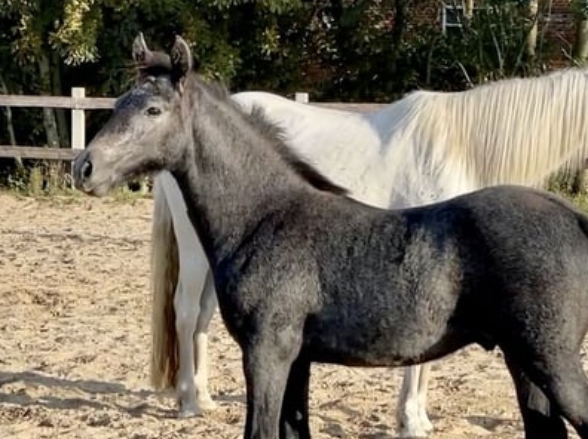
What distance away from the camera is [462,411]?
22.8 feet

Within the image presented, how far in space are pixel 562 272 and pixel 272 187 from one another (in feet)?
3.25

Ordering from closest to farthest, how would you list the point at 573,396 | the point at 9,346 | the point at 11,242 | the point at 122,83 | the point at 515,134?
1. the point at 573,396
2. the point at 515,134
3. the point at 9,346
4. the point at 11,242
5. the point at 122,83

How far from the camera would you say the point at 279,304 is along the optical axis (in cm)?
434

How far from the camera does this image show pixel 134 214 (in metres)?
15.7

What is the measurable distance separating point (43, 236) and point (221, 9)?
8.10 m

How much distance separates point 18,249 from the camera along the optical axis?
12791mm

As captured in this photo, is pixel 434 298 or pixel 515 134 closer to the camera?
pixel 434 298

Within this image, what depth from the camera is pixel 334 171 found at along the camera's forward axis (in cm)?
658

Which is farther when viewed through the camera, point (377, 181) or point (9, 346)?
point (9, 346)

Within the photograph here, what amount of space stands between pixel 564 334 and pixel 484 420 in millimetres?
2687

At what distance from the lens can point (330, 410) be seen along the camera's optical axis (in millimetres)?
6971

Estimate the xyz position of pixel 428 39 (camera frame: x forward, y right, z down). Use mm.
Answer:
(23331, 2204, -2954)

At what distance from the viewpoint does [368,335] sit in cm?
430

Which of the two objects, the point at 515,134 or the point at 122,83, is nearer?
the point at 515,134

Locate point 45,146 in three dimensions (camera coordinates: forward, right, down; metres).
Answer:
(22.10, -3.84, -1.13)

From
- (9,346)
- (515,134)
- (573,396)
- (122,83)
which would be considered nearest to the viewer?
(573,396)

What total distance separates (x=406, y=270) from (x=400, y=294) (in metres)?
0.07

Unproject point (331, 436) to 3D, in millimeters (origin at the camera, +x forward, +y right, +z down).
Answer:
(6406, 172, 988)

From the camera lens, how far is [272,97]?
23.4ft

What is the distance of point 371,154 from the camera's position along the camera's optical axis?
659cm

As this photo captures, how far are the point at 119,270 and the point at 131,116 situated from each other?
24.3 feet

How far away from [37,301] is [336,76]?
13721 mm
